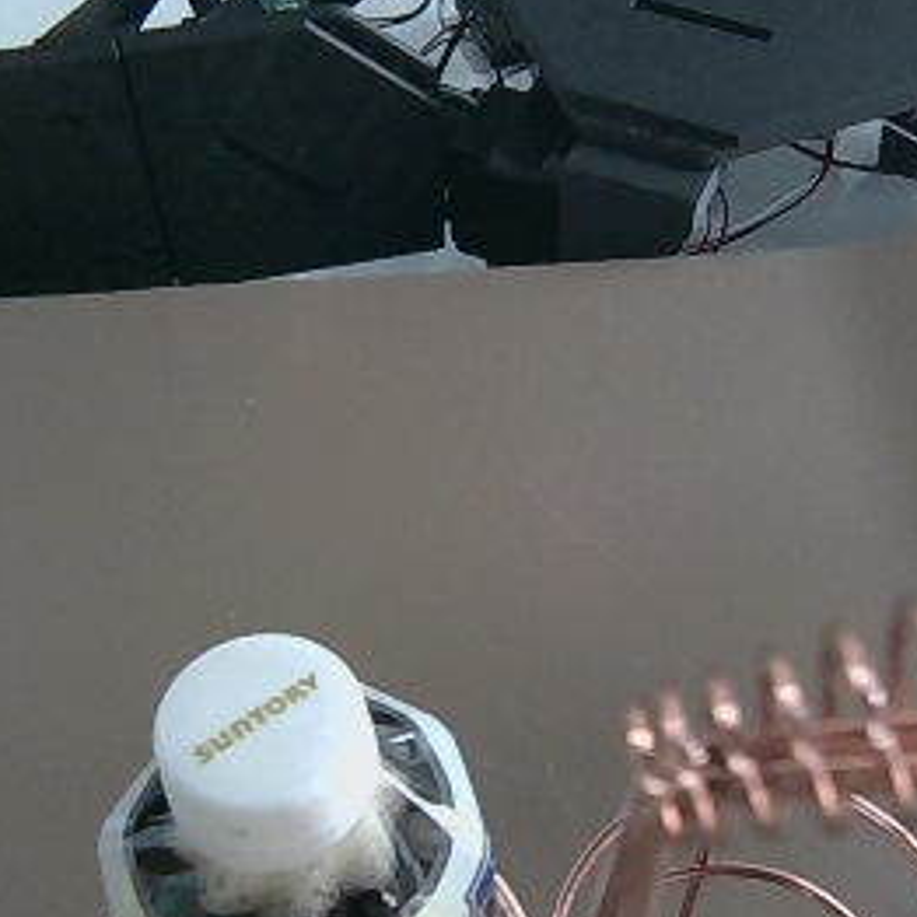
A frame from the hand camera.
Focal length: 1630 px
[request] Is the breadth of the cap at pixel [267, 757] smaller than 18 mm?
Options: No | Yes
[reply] No
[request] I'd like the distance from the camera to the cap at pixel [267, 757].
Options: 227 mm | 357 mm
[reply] 227 mm
